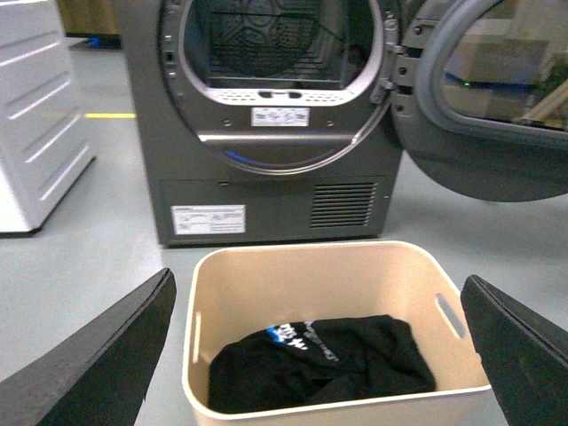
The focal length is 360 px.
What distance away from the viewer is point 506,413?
8.4 cm

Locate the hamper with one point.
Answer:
[294, 276]

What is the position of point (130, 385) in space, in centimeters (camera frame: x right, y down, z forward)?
(-3.4, 3.7, 7.8)

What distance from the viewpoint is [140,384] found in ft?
0.272

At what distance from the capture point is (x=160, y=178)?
0.821 meters

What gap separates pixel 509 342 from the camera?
3.19 inches

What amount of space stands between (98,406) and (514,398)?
8.8 centimetres

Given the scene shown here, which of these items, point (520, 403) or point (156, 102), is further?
point (156, 102)

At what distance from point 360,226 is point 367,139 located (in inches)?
9.63

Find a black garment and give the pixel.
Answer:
[319, 358]

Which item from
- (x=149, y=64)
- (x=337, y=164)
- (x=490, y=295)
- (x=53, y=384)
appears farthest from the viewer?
(x=337, y=164)

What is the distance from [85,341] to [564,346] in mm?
95

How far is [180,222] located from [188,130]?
9.32 inches

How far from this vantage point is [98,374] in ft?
0.217

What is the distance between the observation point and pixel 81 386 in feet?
0.201

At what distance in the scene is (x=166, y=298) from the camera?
93mm

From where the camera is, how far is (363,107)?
2.644 ft

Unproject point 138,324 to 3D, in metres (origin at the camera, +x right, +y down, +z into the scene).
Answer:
(-0.032, 0.024, 0.079)

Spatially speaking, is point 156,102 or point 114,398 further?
point 156,102
